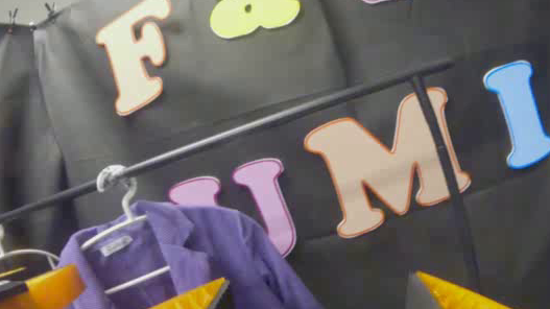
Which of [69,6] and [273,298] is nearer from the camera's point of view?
[273,298]

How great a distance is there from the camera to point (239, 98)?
801 mm

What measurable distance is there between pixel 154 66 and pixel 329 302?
2.760ft

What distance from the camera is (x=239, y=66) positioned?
2.651 ft

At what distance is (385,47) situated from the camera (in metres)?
0.738

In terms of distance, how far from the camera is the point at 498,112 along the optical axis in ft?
2.219

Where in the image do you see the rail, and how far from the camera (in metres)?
(228, 136), 0.454 metres

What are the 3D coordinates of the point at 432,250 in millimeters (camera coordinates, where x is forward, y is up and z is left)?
(721, -270, -378)

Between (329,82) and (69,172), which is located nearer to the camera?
(329,82)

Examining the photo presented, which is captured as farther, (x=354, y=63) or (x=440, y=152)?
(x=354, y=63)

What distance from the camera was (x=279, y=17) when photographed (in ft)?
2.605

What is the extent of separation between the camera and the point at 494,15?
67.2 centimetres

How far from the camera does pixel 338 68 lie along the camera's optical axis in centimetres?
75.0

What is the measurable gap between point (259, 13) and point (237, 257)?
0.670 metres

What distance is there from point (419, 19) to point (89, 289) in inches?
36.48

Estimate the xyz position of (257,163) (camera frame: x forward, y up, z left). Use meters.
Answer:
(0.788, -0.024, 0.042)

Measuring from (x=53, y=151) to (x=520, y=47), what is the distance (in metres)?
1.353

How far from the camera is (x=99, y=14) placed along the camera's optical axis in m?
0.905
